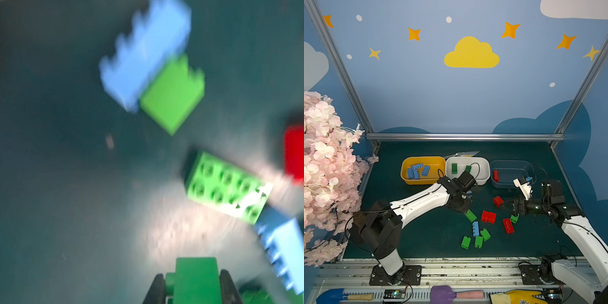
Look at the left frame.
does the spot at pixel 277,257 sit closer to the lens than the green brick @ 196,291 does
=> No.
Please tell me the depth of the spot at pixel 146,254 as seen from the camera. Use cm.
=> 18.2
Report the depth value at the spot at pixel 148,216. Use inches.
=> 7.0
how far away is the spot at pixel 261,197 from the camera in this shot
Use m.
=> 0.147
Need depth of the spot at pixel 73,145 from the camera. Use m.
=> 0.173
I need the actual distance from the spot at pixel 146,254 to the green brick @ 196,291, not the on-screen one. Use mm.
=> 118
